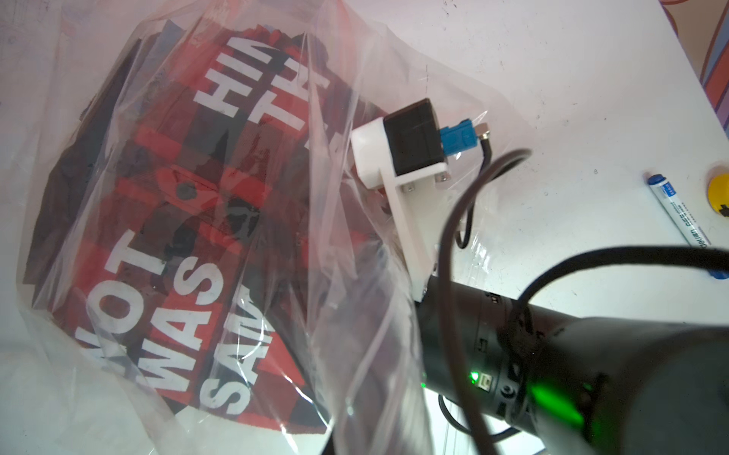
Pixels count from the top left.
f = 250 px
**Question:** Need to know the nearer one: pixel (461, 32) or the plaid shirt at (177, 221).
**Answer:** the plaid shirt at (177, 221)

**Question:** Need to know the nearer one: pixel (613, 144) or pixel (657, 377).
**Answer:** pixel (657, 377)

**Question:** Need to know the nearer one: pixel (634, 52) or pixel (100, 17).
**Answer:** pixel (100, 17)

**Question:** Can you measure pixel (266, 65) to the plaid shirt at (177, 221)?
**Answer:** 14.1 centimeters

